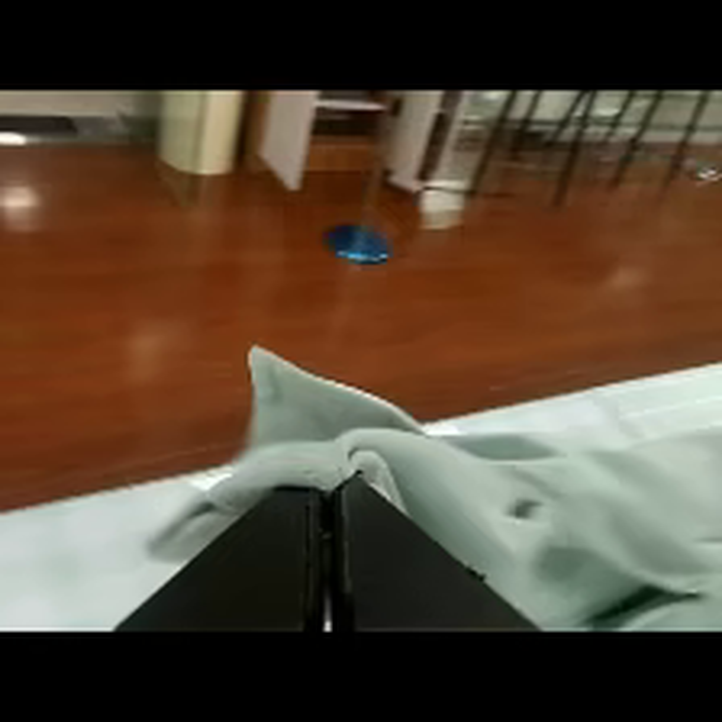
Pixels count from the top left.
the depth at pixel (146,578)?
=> 0.74 m
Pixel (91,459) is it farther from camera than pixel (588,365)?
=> no
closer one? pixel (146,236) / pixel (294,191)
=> pixel (146,236)
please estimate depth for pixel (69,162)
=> 2.69 m
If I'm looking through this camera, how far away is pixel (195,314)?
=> 2.23 m
